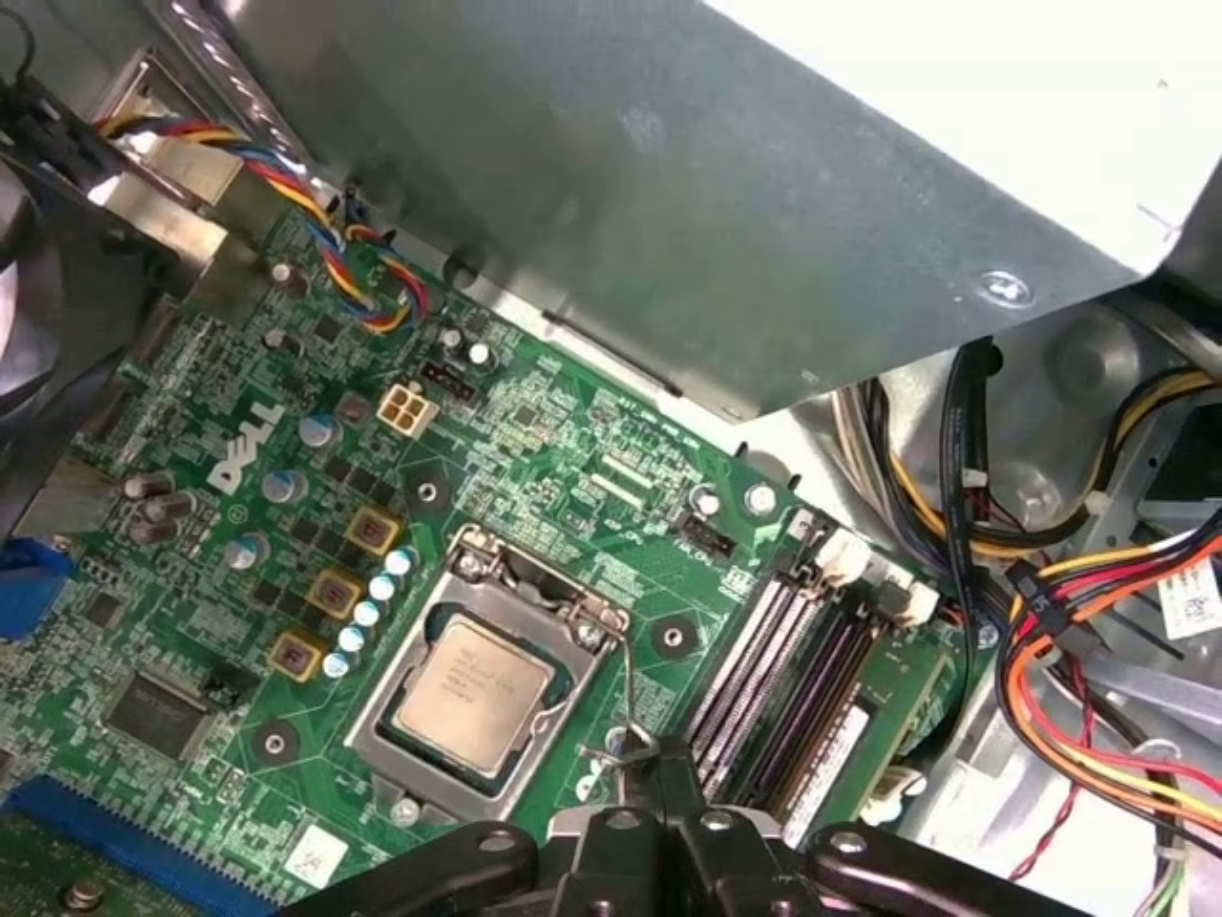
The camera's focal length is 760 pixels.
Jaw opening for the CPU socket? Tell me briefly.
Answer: 45 millimetres wide.
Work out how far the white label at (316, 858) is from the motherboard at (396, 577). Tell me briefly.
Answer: The distance is about 76 millimetres.
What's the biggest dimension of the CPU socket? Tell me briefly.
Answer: around 69 millimetres
